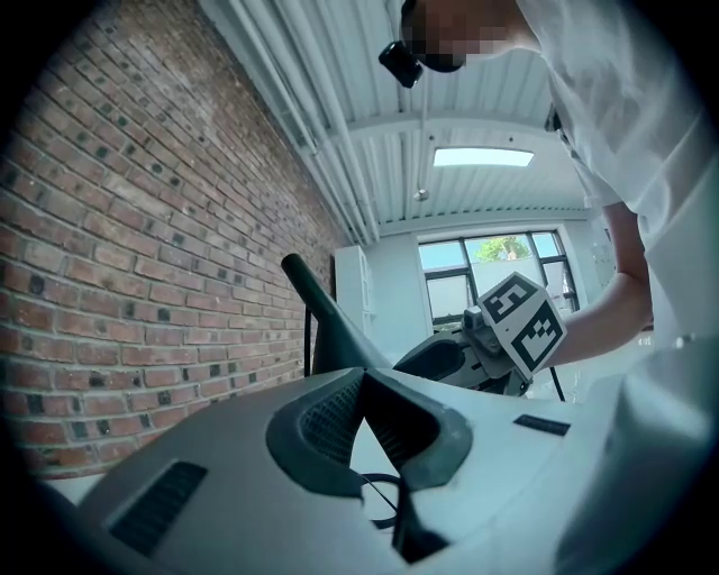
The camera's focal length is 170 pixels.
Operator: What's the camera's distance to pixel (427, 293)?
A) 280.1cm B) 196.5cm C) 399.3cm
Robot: A)
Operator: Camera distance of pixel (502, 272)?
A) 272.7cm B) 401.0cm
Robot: A)
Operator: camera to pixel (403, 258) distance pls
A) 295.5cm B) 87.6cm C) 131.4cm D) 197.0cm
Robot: A)
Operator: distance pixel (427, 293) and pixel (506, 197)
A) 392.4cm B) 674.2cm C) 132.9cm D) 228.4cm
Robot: D)
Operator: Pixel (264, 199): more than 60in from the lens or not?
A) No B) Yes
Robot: A)
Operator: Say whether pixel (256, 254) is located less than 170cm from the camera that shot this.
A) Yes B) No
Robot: A)
